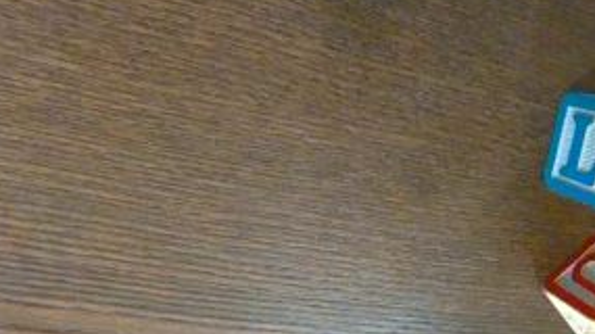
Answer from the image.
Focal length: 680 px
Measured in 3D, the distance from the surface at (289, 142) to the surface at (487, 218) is 3 inches.
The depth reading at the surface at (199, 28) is 7 inches.
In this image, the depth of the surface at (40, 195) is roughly 7 inches.
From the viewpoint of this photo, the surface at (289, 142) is 8 inches away.
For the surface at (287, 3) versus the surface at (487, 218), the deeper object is the surface at (487, 218).
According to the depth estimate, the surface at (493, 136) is 8 inches from the camera.
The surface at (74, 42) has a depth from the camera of 7 inches.
